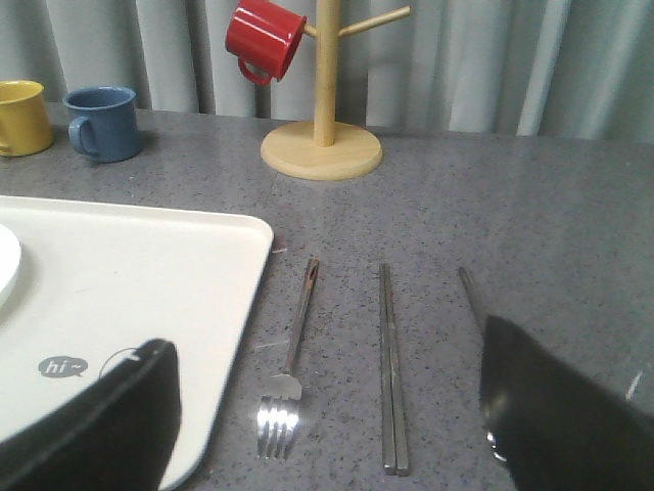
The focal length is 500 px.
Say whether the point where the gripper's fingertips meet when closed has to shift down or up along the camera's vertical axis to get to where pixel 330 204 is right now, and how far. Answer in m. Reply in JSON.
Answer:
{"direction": "up", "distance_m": 0.062}

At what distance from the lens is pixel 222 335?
14.20 inches

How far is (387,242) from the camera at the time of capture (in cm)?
46.4

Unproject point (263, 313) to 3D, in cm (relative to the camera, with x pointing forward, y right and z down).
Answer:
(38.2, -4.6, 6.1)

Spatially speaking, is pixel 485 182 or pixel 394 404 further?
pixel 485 182

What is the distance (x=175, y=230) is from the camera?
0.464 m

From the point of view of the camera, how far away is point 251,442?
11.60 inches

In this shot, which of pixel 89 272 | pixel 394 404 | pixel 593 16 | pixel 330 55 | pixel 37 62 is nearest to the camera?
pixel 394 404

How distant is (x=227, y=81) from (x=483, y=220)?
40.4 cm

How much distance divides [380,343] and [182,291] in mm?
160

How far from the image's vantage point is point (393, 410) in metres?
0.315

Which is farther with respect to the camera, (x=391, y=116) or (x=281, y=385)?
(x=391, y=116)

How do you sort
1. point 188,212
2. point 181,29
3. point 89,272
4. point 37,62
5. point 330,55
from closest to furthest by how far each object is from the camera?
point 89,272, point 188,212, point 330,55, point 181,29, point 37,62

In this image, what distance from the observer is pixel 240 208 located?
504 mm

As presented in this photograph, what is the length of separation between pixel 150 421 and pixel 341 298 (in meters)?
0.308

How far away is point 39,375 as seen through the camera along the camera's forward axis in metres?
0.327

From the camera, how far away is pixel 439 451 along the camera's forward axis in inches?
11.55

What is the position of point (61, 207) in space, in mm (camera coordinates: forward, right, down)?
(479, -248, -25)

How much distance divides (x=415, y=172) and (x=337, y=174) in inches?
3.67

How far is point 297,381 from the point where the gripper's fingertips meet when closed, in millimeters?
225

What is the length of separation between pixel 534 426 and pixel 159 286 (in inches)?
13.92

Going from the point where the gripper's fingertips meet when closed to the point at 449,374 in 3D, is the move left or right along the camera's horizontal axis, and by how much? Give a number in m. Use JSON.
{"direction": "right", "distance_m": 0.081}

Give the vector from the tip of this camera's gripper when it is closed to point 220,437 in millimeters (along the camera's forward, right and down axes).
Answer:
(180, -64, 87)

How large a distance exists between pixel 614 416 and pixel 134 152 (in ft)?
1.949

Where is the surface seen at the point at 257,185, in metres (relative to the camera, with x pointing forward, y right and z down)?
(0.544, -0.072, -0.052)

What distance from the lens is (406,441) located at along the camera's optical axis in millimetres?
298

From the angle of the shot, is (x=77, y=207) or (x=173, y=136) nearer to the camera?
(x=77, y=207)
